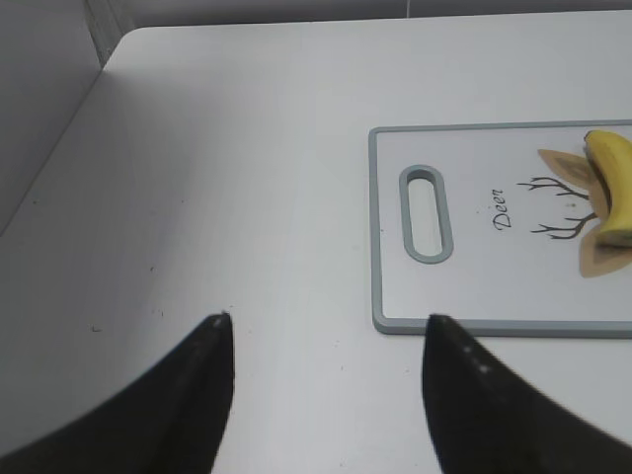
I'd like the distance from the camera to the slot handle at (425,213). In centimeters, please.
Its depth is about 41.8 cm.
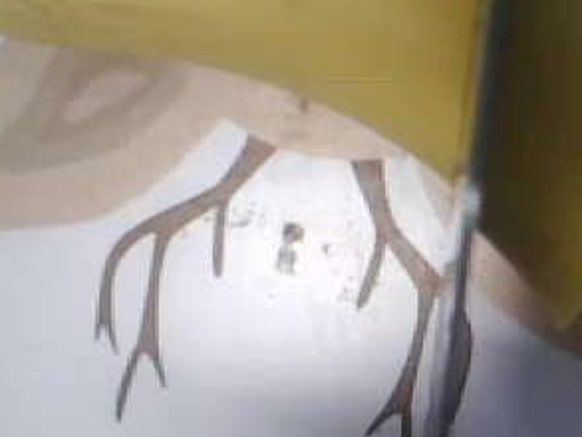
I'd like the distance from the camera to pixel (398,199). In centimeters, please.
Its depth is about 16.0 cm.
